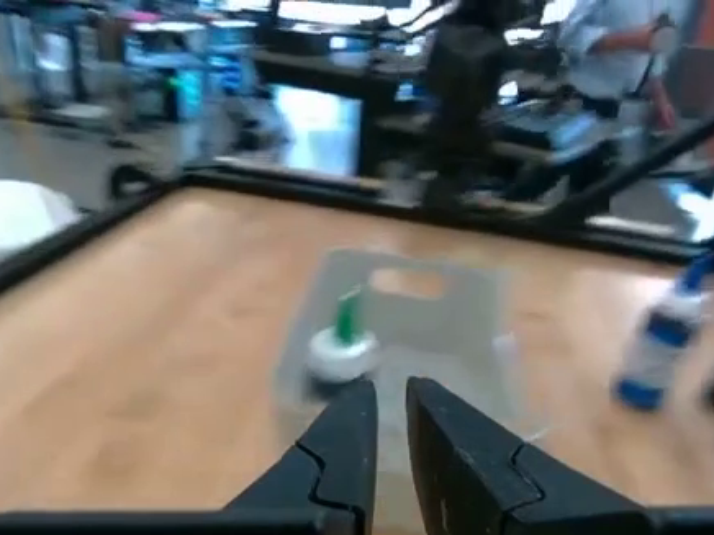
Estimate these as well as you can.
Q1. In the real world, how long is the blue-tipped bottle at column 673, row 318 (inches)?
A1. 4.7 in.

